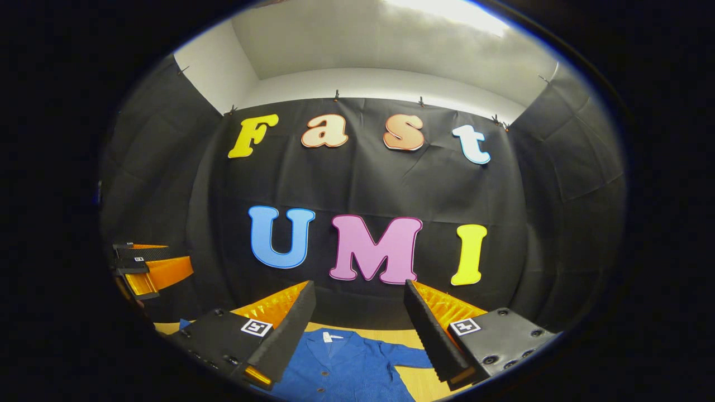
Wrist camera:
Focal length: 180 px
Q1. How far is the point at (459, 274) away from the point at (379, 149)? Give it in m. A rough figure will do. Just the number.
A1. 0.72

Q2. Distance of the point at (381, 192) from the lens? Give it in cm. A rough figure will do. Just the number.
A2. 71

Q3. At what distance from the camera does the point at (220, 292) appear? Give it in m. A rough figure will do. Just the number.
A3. 0.59

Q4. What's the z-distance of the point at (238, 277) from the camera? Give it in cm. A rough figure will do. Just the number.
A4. 65

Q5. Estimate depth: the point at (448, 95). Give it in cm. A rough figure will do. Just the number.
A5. 108

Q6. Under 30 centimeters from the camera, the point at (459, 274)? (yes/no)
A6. no

